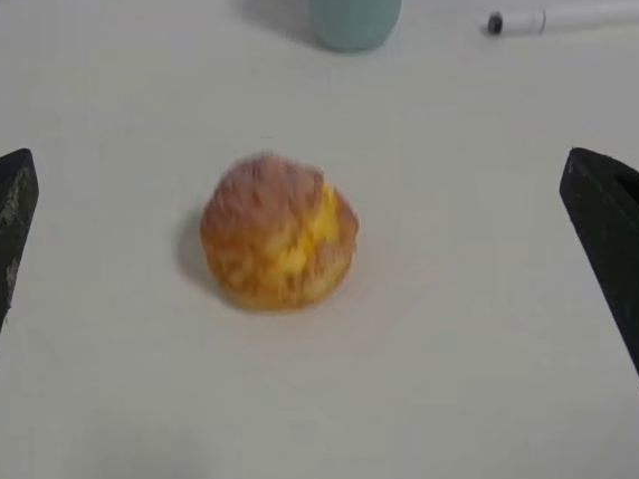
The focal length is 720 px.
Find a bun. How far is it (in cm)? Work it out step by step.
Position in the image: (277, 245)
Edge pixels: (202, 212), (352, 262)
Size in pixels = √((352 - 202)² + (262 - 212)²) = 158 px
Physical size ≈ 7.7 cm
Depth = focal length · physical size / size in pixels = 720 · 7.7 / 158 = 35.1 cm
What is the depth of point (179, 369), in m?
0.339
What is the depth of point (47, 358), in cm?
34.7
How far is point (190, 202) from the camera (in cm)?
42.1
